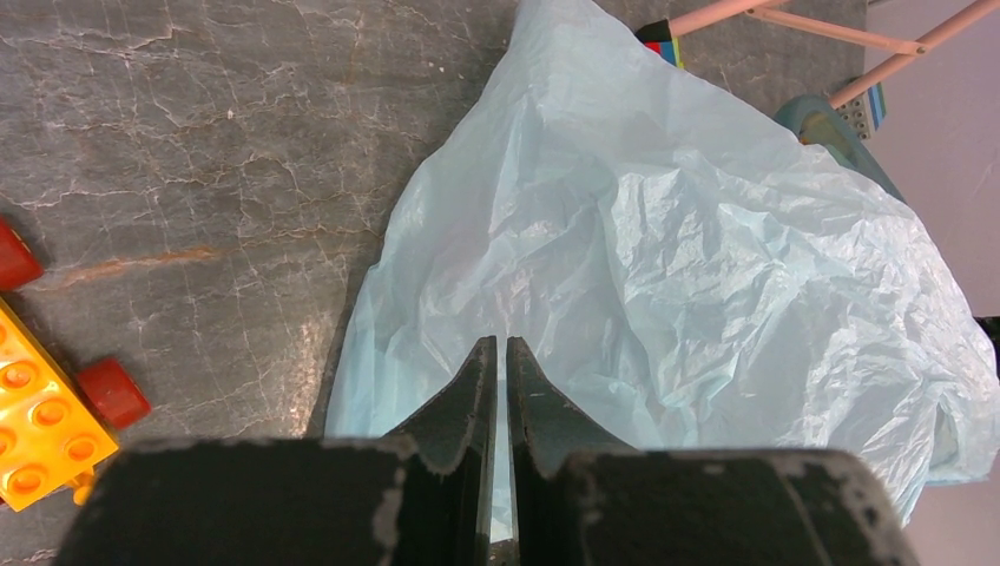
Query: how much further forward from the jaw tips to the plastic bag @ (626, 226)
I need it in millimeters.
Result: 69 millimeters along the approach axis.
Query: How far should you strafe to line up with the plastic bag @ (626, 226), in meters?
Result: Looks like 0.050 meters to the right.
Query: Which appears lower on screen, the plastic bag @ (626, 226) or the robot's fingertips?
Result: In the photo, the robot's fingertips appear lower than the plastic bag @ (626, 226).
